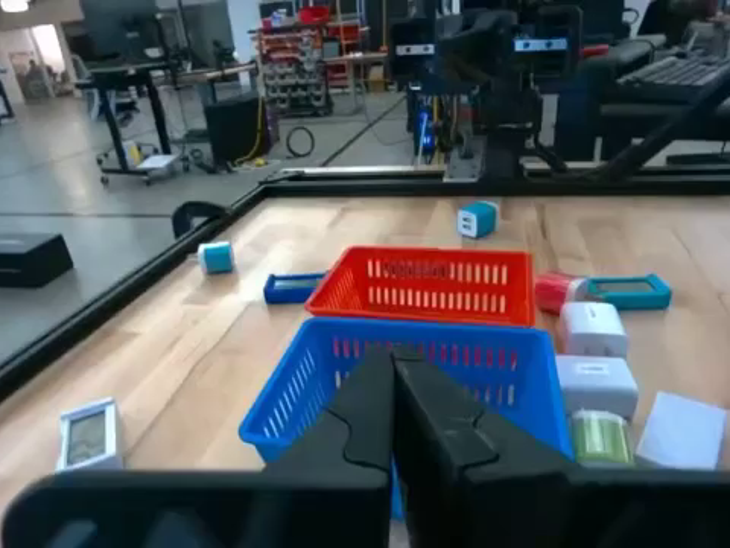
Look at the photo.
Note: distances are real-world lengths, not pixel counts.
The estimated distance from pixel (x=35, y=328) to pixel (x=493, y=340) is 2.495 meters.
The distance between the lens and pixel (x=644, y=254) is 0.504 meters.
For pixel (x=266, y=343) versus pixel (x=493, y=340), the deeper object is pixel (x=266, y=343).
